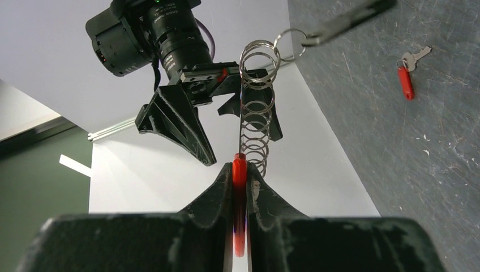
- A person stands across from the camera looking straight at it. To that person, is the red key seen at (404, 76) on the right or left side of the red-headed metal key seen at (239, 165)?
a. left
b. right
- a.
- If a lamp at the camera lit two equally pale objects, which would get less light, the red key seen at (404, 76) or the red-headed metal key seen at (239, 165)?
a. the red-headed metal key
b. the red key
- b.
- With a left-right mirroring error, which side of the gripper would the red key seen at (404, 76) show up on in the camera image, left or right?
a. right
b. left
- b.
- Suppose the gripper picks items starting from the bottom of the frame and working up. Which of the red key seen at (404, 76) or the red-headed metal key seen at (239, 165) does it pick second?
a. the red-headed metal key
b. the red key
- b.
- Relative to the red key seen at (404, 76), does the red-headed metal key seen at (239, 165) belong to the foreground or the background of the shot?
a. the foreground
b. the background
- a.
